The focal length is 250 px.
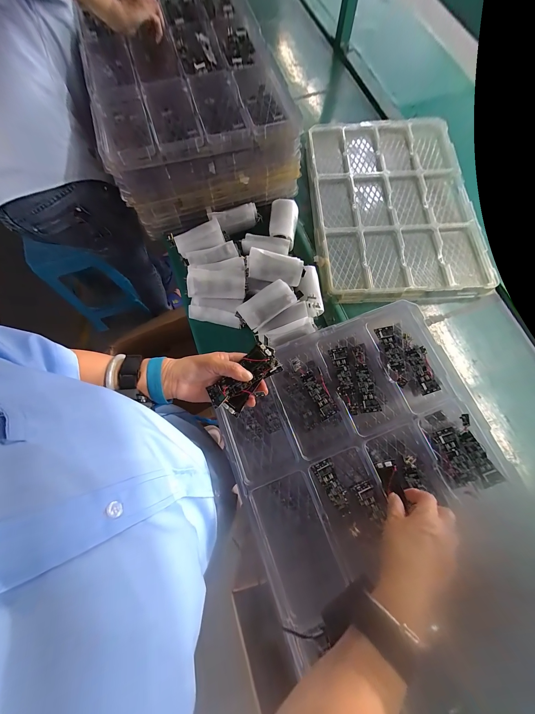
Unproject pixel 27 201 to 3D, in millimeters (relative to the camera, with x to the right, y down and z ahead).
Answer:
(-536, -348, 555)

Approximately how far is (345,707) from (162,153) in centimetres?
78.1

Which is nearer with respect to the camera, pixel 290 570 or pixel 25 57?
pixel 290 570

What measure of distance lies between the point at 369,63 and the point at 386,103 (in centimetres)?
27.2

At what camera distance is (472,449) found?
39.7 cm

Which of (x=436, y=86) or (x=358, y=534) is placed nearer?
(x=358, y=534)

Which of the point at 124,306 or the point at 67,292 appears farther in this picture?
the point at 124,306

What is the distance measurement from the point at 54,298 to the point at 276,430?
1922 millimetres

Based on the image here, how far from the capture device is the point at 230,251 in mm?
589

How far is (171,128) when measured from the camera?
0.508 m

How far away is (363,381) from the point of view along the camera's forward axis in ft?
1.396

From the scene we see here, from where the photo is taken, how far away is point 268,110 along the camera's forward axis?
53.3 centimetres

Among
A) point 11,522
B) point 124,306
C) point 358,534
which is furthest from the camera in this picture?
point 124,306

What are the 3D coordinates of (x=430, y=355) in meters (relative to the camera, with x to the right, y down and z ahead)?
(0.301, -0.003, 0.458)

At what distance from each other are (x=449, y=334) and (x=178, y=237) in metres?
0.696

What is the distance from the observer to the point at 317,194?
68.4 centimetres

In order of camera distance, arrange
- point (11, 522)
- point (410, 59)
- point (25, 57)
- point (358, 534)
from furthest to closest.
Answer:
point (410, 59) > point (25, 57) > point (358, 534) > point (11, 522)

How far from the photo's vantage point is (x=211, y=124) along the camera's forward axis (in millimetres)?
559

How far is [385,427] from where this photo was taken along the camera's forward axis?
408 mm

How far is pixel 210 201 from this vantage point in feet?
1.963

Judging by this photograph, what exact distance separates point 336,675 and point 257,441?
0.251 meters

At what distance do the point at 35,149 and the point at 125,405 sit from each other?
83.5 cm

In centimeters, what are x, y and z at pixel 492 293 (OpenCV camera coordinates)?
(54.4, -15.5, 60.2)
